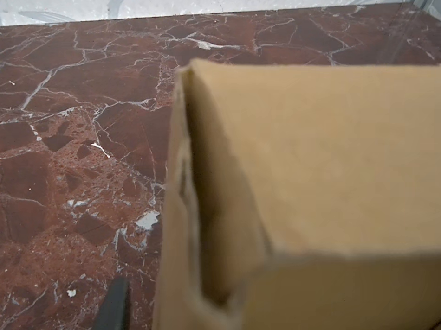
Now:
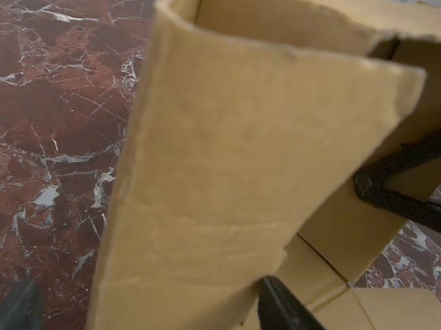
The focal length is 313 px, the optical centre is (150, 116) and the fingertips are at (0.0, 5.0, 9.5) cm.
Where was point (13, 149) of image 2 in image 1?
[131, 169]
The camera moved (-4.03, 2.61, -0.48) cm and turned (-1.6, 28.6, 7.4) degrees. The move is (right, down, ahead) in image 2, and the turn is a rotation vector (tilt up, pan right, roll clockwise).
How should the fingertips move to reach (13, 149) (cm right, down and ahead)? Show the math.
Match in image 1: (131, 169)
Lens distortion: small
Corrected for the turn = (131, 169) rotated by (1.6, -28.6, -7.4) degrees = (-37, 182)
Shift in x = -37 − 13 = -50 px
Pixels from centre = -37 − 150 = -187 px
Depth = (focal length × move right − pixels from centre × move ahead) / shift = (313 × (-4.03) − (-187) × (-0.48)) / (-50) = (-1261.39 − 89.76) / (-50) = -1351.15 / (-50) = 27.0 cm
Right of the camera ≈ -11.8 cm
Down from the camera ≈ 2.6 cm
From the fingertips = (right, down, depth) − fingertips = (-11.8, 2.6, 27.0) − (0.0, 5.0, 9.5) = (-11.8, -2.4, 17.5) cm
Would closing now pinch that exact spot? no
